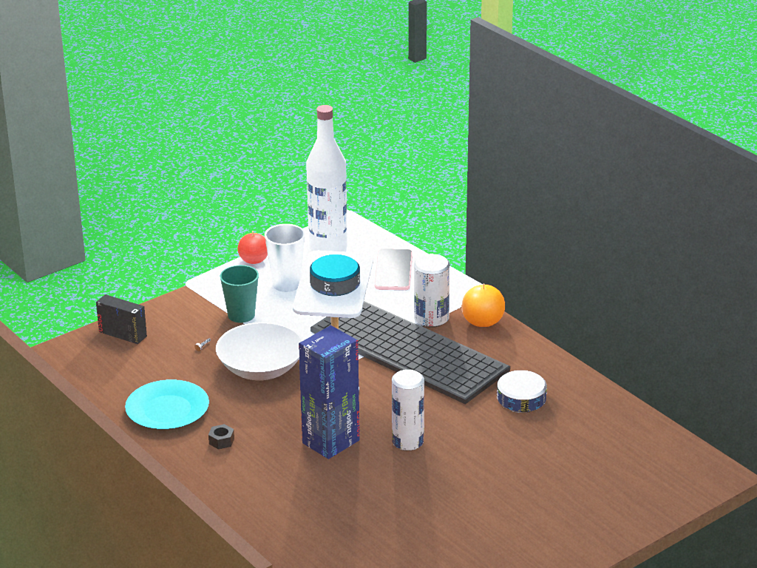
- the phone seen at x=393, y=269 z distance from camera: 3.61 meters
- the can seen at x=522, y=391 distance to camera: 3.22 meters
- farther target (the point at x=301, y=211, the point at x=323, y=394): the point at x=301, y=211
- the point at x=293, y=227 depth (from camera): 3.55 meters
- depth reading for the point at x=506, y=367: 3.31 meters
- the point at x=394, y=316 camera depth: 3.45 meters
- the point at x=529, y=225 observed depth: 3.85 meters
